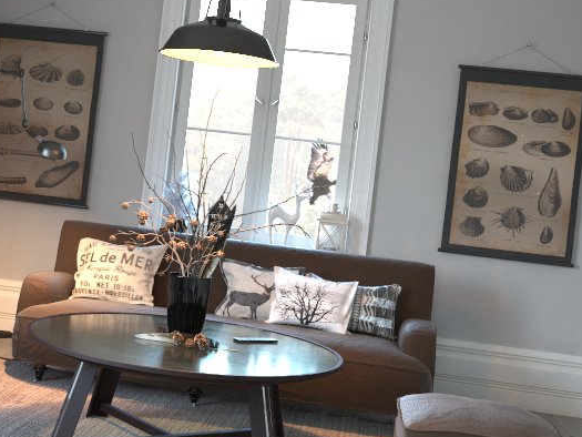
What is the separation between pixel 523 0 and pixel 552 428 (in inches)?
123

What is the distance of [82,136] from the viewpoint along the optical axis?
6192 millimetres

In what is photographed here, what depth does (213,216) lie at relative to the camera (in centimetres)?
622

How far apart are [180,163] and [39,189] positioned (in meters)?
0.93

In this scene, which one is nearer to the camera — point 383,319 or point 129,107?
point 383,319

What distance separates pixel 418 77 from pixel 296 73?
2.46 ft

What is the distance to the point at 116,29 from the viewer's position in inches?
244

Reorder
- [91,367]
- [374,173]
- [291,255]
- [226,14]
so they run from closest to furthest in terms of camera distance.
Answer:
[91,367] < [226,14] < [291,255] < [374,173]

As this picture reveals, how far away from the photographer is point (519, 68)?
600cm

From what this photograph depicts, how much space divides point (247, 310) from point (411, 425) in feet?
6.27

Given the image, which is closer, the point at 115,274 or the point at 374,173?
the point at 115,274

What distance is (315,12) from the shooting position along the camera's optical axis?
6.13 m

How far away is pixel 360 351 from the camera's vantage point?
485cm

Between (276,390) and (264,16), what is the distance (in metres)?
2.69

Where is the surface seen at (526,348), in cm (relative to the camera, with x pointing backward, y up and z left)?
(-605, -77, -140)

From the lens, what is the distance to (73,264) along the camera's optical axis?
5598 millimetres

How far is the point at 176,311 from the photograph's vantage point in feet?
13.2

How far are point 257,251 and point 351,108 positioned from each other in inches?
46.6

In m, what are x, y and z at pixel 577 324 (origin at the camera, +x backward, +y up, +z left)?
(-6.02, -0.62, -1.69)

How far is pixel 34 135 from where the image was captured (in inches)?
191

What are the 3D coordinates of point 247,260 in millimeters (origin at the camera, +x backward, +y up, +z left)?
(-5545, -233, 245)

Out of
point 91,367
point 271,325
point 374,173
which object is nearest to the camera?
point 91,367

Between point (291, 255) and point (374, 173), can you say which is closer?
point (291, 255)
